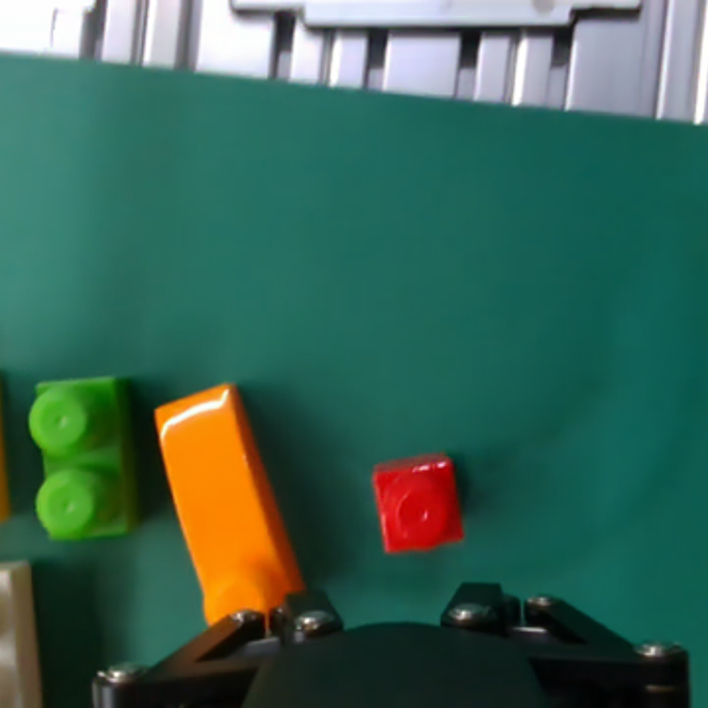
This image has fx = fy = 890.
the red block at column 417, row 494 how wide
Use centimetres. 3.1
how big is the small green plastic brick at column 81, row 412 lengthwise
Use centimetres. 6.2
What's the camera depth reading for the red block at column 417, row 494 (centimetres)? 33.6
